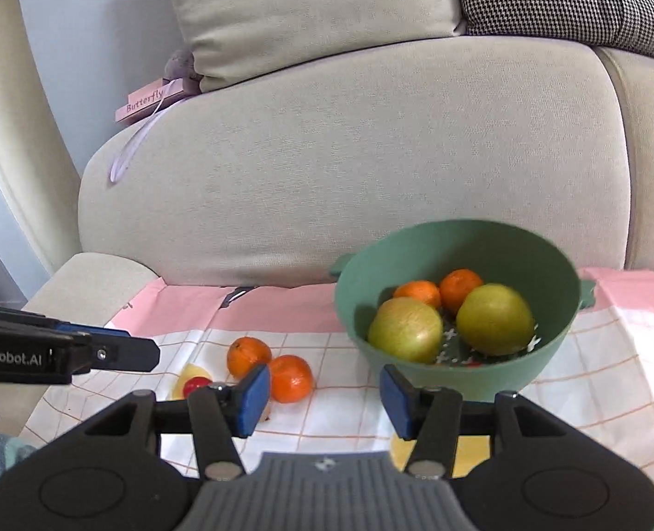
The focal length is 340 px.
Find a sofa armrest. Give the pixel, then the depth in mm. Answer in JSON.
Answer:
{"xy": [91, 279], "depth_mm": 527}

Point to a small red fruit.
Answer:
(196, 386)

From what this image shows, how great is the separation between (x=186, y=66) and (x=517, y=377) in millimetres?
654

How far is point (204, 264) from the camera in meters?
0.526

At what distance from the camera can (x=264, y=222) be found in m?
0.469

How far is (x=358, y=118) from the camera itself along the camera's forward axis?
1.307 feet

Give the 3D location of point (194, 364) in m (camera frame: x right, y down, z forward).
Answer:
(-0.148, 0.109, 0.356)

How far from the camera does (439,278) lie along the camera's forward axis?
354 mm

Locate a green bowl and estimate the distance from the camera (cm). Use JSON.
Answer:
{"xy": [504, 373], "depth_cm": 17.9}

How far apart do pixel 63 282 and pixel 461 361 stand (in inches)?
26.50

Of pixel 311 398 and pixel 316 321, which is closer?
pixel 311 398

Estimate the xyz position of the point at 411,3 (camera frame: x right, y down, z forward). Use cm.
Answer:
(11.1, -35.7, 35.9)

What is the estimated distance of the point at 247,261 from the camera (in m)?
0.497

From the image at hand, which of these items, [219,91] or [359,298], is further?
[219,91]

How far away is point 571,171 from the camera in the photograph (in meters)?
0.331

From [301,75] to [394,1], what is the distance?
17.0cm

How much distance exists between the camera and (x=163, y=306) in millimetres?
511

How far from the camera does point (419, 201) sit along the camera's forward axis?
0.400 metres

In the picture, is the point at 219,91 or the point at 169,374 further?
the point at 219,91

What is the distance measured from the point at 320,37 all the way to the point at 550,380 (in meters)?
0.484
